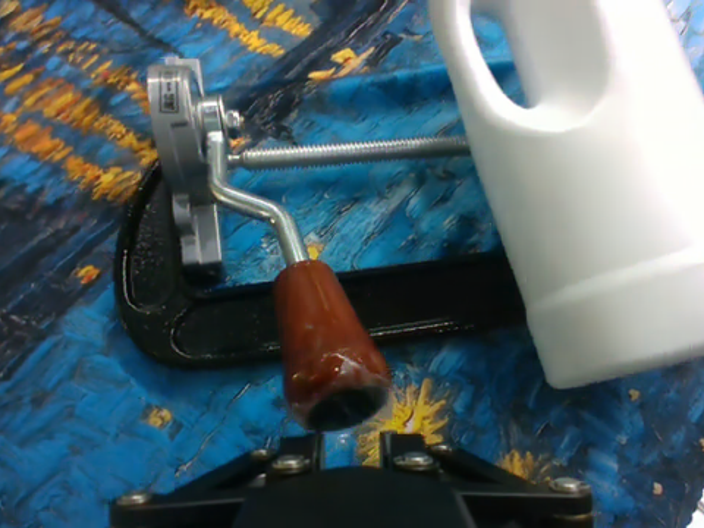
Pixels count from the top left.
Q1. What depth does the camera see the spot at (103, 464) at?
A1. Looks like 36.4 centimeters.

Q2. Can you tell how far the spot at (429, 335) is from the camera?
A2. It's roughly 38.4 centimeters from the lens.

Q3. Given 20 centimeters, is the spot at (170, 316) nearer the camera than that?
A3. no

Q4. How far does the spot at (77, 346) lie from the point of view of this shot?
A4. About 38.7 centimeters from the camera.

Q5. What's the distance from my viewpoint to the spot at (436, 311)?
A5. Approximately 38.7 centimeters.

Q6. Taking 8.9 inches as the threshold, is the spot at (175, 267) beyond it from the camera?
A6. yes

